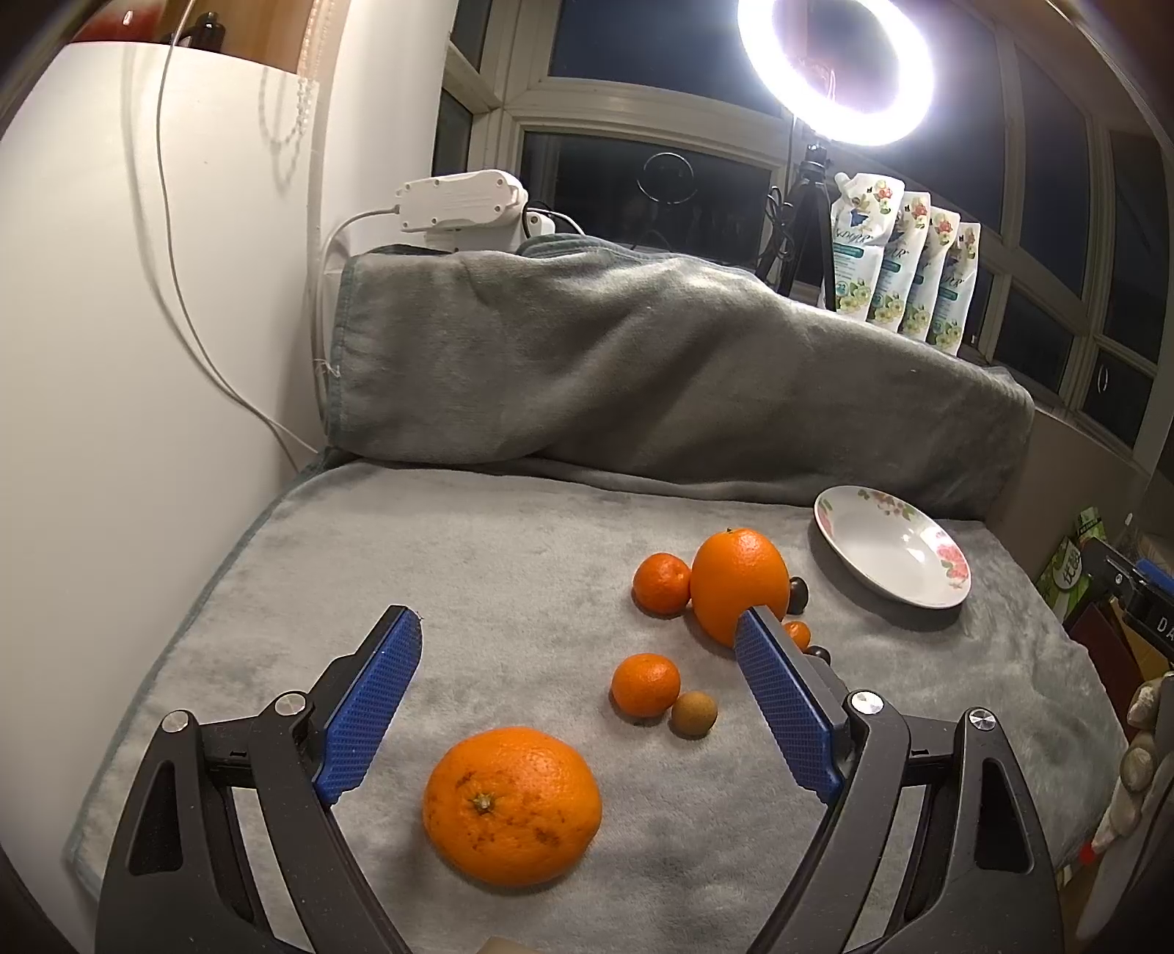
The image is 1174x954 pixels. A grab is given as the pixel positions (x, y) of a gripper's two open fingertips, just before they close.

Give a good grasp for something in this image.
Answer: [[638, 739], [677, 661]]

